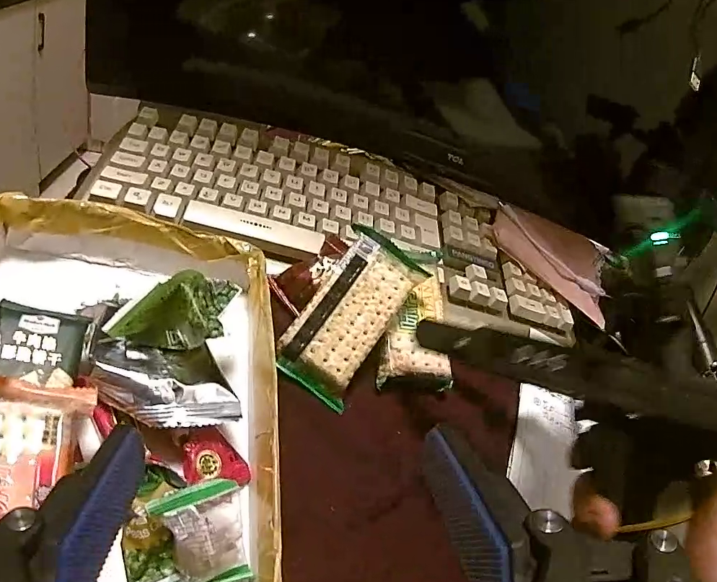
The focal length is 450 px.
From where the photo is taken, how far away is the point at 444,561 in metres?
0.21

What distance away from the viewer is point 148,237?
255 millimetres

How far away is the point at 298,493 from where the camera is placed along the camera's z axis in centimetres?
20.6

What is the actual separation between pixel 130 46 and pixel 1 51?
919 millimetres

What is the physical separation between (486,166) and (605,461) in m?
0.31

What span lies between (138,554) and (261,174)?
11.15 inches

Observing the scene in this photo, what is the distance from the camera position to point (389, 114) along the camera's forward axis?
0.38 m

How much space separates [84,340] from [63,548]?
0.15 meters

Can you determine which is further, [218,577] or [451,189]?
[451,189]

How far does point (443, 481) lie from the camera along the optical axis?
0.324ft

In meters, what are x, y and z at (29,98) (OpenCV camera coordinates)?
(-0.919, -0.591, 0.949)

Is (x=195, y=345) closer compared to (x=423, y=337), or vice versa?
(x=195, y=345)

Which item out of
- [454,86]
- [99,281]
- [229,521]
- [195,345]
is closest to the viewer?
[229,521]

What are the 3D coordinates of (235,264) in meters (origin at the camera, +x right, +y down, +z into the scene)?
(-0.076, -0.017, 0.272)

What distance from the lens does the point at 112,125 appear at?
1.40 meters

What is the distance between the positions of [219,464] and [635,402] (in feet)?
0.60

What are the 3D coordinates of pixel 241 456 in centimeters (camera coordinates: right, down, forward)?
(-5.6, 8.2, 20.5)

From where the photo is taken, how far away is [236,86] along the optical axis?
0.35 metres

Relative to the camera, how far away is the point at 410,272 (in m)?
0.28

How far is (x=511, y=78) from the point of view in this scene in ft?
1.14

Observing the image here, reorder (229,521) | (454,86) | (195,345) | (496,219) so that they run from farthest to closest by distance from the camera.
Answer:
(496,219) > (454,86) > (195,345) > (229,521)

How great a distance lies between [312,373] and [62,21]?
4.612 ft

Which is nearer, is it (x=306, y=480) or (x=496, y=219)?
(x=306, y=480)
